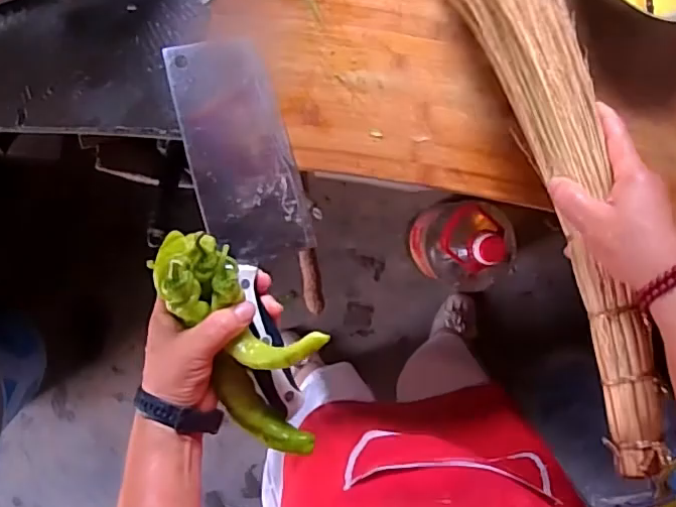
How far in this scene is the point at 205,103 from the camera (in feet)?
1.563

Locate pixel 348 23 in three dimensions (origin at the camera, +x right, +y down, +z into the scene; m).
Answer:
(0.004, -0.197, 0.500)

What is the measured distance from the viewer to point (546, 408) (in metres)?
1.094

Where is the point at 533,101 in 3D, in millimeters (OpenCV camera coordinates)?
(143, -120, 443)

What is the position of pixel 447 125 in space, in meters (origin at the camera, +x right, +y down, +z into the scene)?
(0.090, -0.110, 0.512)

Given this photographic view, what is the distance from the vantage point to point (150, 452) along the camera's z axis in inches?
16.17

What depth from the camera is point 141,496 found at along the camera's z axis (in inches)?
15.52

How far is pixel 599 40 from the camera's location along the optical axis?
513mm

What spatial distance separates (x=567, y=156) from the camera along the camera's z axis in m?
0.426

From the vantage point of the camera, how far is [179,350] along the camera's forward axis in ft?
1.400

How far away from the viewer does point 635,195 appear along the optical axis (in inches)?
15.03

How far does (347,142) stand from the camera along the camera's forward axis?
0.509m
